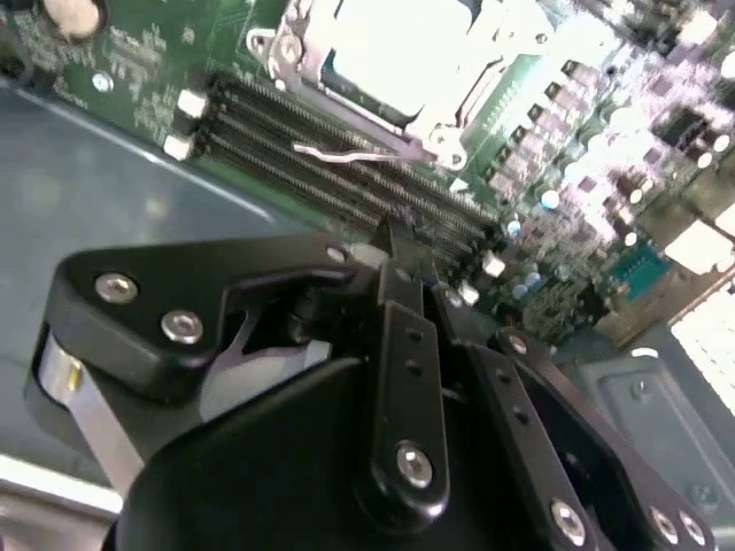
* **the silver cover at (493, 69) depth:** 17.6 centimetres
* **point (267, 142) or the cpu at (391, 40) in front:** the cpu at (391, 40)
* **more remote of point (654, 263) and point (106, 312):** point (654, 263)
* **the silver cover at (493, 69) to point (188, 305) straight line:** 15.3 centimetres
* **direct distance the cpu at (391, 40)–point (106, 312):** 14.5 centimetres
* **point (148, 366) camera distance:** 6.6 centimetres
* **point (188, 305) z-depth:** 7.6 centimetres
